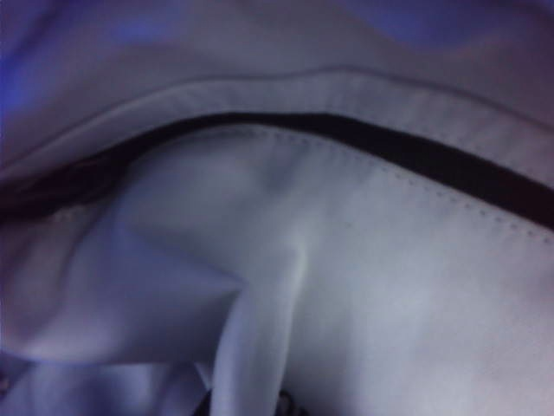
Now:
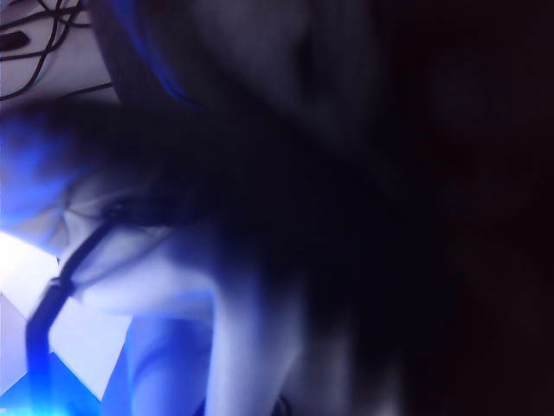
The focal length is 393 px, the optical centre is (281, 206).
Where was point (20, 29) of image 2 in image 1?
out of view
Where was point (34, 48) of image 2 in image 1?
out of view
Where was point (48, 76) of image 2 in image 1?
out of view
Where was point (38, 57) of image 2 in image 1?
out of view
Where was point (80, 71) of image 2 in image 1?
out of view
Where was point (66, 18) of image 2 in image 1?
out of view
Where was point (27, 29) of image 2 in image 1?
out of view
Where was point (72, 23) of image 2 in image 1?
out of view
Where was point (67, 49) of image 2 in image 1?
out of view
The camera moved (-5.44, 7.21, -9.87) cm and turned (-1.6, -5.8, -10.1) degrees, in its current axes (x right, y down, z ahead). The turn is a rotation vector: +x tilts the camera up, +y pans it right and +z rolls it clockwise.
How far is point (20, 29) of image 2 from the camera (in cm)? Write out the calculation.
Match in image 1: out of view, so can't triangulate
Depth by eye ≈ 47.6 cm
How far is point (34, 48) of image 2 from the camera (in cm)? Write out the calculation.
Match in image 1: out of view, so can't triangulate
Depth by eye ≈ 46.9 cm
